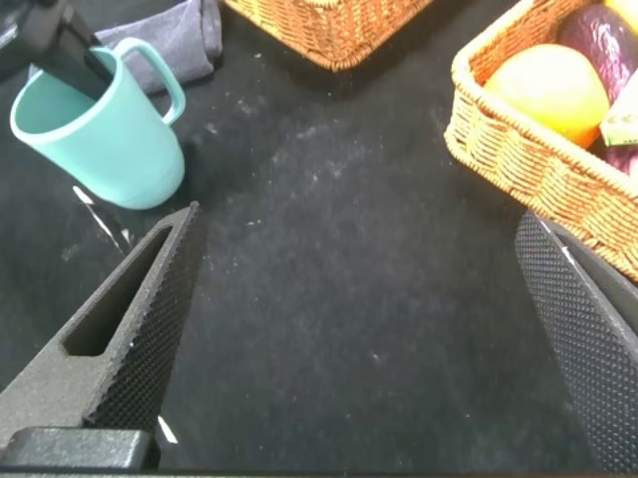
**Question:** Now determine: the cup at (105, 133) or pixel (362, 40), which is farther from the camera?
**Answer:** pixel (362, 40)

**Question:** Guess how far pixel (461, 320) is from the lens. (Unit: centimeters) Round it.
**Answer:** It's roughly 26 centimeters from the lens.

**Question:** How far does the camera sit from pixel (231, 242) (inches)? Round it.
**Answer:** Approximately 13 inches.

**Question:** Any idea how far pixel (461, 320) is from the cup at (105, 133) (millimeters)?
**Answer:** Approximately 245 millimeters.

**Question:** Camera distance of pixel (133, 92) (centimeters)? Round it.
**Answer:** Depth: 28 centimeters.

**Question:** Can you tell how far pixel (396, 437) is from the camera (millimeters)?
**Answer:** It's 240 millimeters away.

